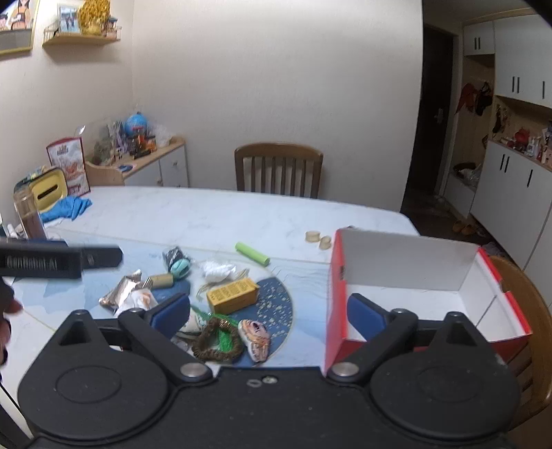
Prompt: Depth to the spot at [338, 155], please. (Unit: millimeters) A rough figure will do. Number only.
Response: 1302

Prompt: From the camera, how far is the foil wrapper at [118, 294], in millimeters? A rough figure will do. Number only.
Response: 350

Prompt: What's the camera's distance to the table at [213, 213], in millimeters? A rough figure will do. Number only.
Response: 658

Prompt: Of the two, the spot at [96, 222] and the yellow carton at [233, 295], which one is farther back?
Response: spot at [96, 222]

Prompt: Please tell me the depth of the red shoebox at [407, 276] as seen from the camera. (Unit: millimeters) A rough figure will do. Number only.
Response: 408

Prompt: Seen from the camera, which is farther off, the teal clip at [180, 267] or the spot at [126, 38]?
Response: spot at [126, 38]

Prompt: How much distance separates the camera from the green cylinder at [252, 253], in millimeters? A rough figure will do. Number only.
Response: 492

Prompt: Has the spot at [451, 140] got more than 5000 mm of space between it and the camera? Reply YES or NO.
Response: NO

